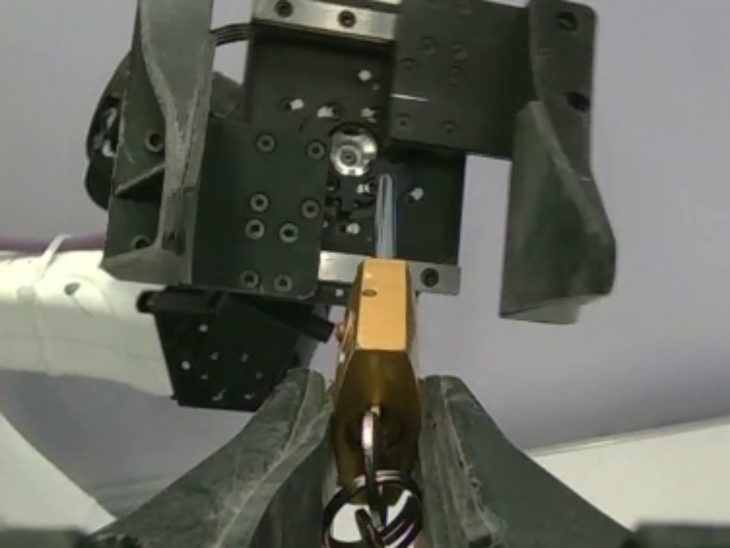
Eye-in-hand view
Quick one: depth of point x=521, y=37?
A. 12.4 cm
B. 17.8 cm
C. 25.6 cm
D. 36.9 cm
C
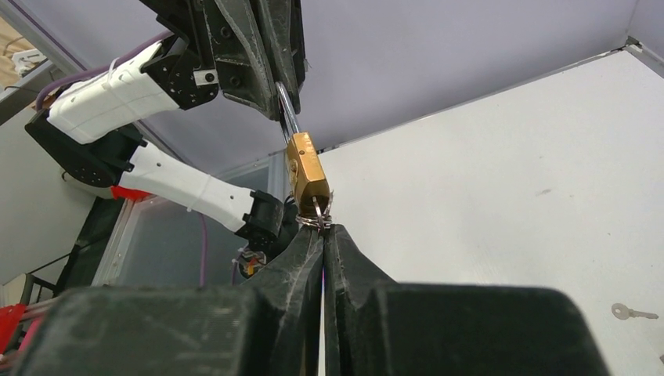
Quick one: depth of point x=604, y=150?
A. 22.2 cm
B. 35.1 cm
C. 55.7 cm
C
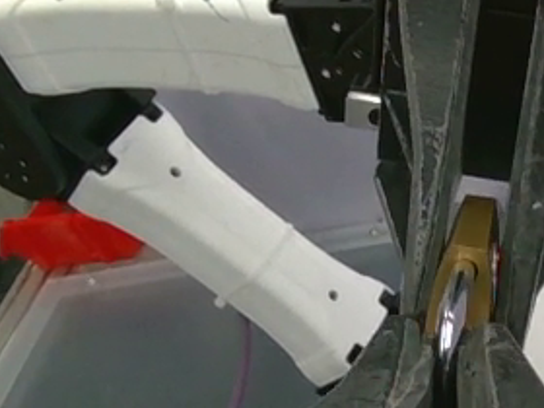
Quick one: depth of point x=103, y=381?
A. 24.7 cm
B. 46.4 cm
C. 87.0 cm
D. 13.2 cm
C
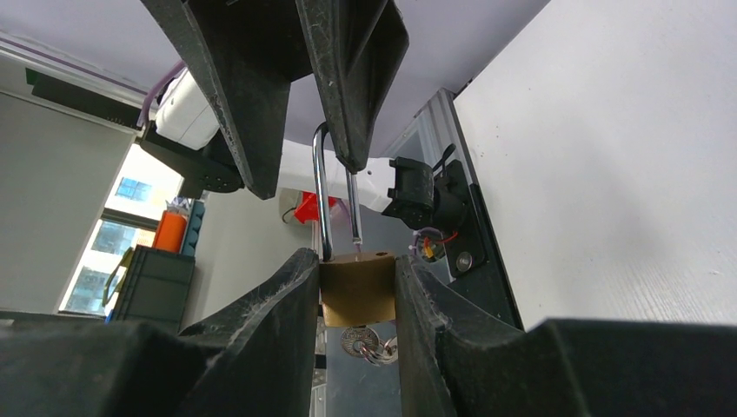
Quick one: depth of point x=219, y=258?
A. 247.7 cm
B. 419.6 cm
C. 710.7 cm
A
